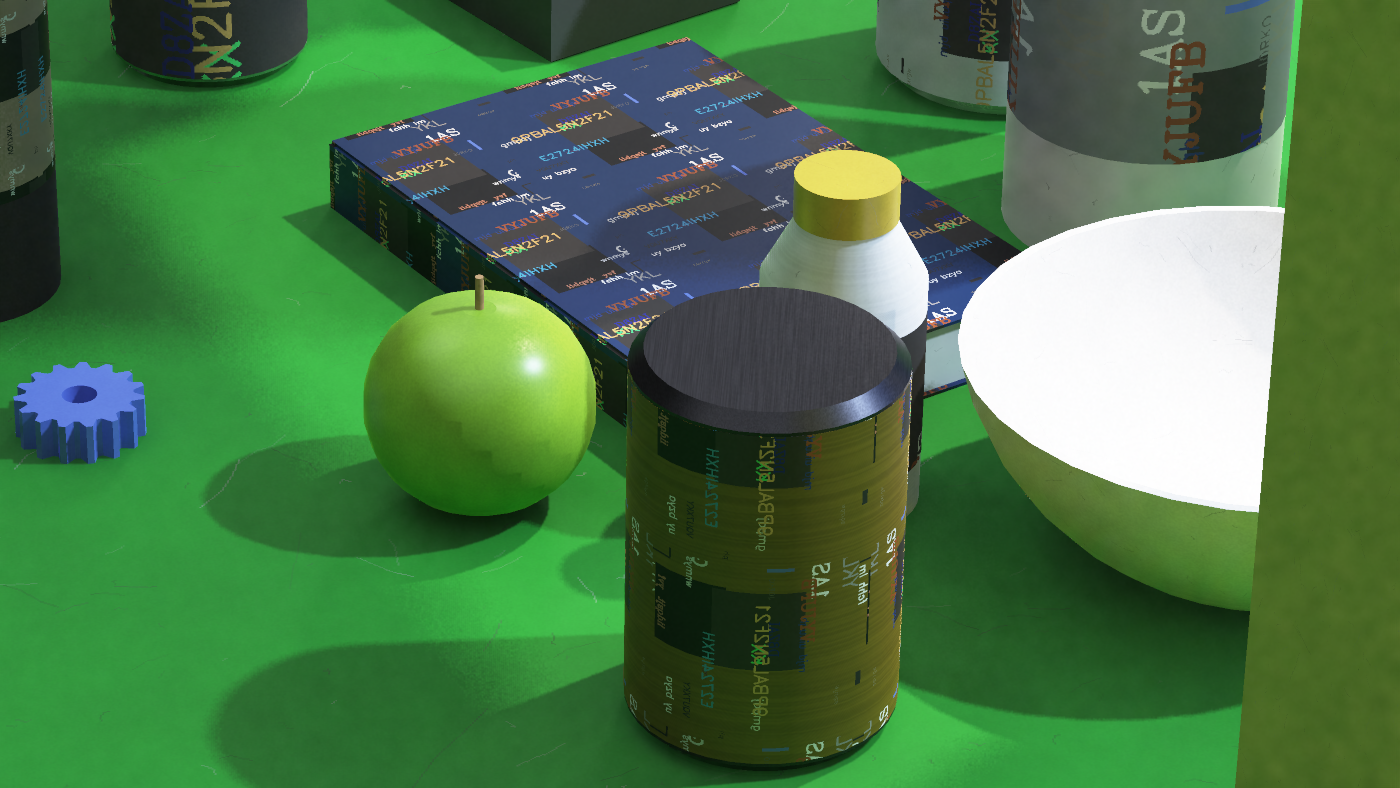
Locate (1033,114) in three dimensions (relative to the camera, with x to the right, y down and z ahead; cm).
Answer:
(10.4, -8.7, 156.0)

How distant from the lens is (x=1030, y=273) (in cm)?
145.0

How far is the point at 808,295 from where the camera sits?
132.4 centimetres

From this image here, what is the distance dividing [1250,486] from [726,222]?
0.639ft

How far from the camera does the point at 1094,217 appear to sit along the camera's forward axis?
1.559m

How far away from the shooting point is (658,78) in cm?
162.8

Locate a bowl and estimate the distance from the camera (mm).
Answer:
(1138,388), 1469 mm

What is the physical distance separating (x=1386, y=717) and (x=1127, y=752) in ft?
1.025

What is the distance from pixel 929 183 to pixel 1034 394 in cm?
18.8

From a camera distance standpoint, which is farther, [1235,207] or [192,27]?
[192,27]

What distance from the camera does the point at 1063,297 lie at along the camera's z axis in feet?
4.791

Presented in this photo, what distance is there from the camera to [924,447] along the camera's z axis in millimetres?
1473

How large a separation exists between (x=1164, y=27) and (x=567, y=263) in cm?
19.5

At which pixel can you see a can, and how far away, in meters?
(765, 526), 1.283 meters

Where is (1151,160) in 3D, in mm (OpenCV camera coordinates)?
(139, -72, 1545)

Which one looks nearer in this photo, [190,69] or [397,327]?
[397,327]

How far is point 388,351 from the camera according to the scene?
1414mm

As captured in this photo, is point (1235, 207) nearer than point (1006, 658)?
No

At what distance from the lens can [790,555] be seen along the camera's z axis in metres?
1.288
